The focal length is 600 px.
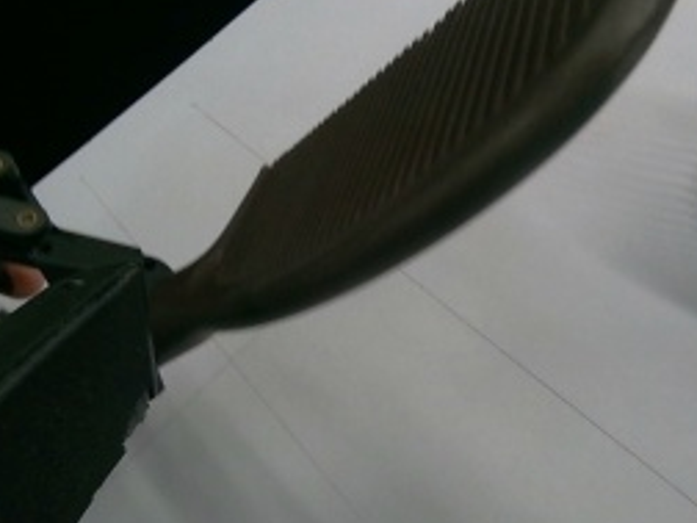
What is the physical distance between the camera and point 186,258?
1.200 feet

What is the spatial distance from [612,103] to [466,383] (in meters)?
0.17

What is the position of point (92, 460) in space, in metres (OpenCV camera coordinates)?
(-0.031, 0.025, 0.077)

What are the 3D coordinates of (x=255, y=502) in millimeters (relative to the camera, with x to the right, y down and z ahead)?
(-40, 106, 270)

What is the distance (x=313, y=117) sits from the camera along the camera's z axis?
0.39 metres

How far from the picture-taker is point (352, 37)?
0.42 m

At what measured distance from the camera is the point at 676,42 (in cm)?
30.8

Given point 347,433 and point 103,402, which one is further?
point 347,433

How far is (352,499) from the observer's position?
0.833 ft

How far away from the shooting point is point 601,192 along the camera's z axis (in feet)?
0.92

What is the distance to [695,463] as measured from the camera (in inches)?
8.29

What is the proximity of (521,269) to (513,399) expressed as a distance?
0.205 feet

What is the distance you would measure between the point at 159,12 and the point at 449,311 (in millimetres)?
982

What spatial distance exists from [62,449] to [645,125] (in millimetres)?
298

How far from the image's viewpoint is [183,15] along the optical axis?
3.587 ft

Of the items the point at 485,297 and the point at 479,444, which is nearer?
the point at 479,444

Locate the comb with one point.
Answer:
(454,128)

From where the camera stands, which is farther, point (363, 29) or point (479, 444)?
point (363, 29)
